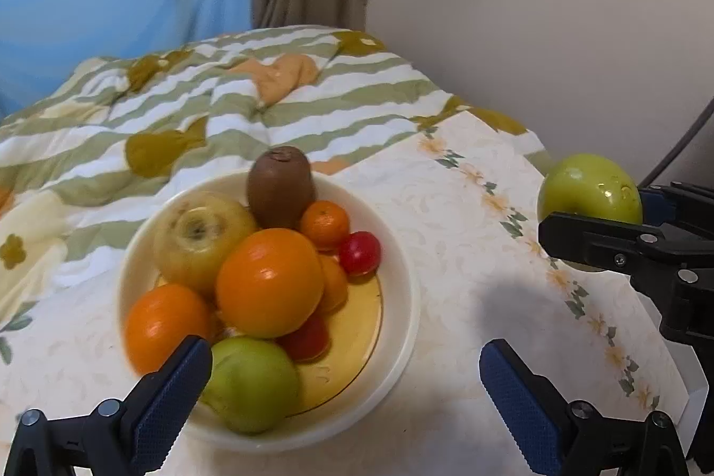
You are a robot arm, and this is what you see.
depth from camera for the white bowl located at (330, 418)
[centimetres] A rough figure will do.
16 centimetres
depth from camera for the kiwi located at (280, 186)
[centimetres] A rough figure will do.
20 centimetres
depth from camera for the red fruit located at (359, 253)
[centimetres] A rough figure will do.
21 centimetres
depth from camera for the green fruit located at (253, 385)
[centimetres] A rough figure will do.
14 centimetres
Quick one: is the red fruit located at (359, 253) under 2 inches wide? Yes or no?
yes
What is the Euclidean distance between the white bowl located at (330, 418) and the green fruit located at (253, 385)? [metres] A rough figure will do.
0.05 metres
